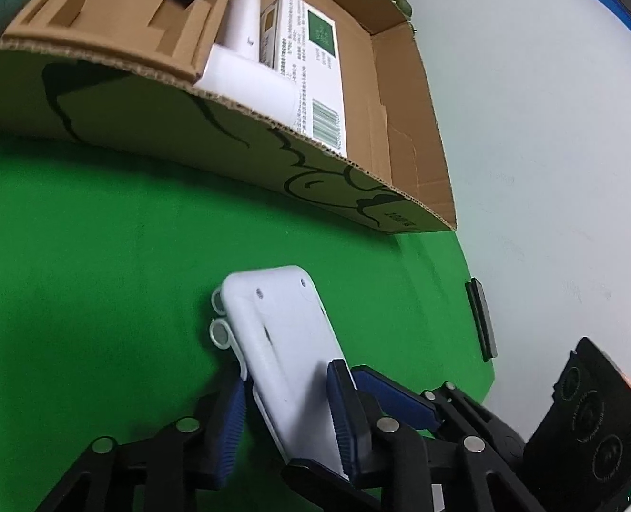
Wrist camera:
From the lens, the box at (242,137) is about 12.4 cm away.
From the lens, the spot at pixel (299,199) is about 21.1 cm away.
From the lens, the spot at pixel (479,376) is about 43.6 cm away.
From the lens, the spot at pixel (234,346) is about 10.6 cm away.
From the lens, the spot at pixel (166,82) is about 7.9 cm away.
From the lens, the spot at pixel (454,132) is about 67.4 cm away.
